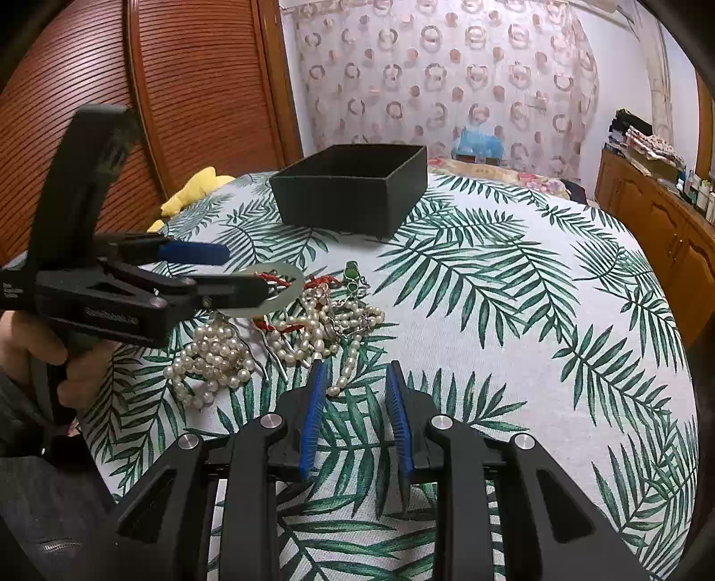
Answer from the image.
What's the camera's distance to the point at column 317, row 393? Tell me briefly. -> 3.7 inches or so.
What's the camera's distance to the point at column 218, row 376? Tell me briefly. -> 5.9 inches or so.
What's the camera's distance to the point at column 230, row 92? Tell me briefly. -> 34.6 inches or so.
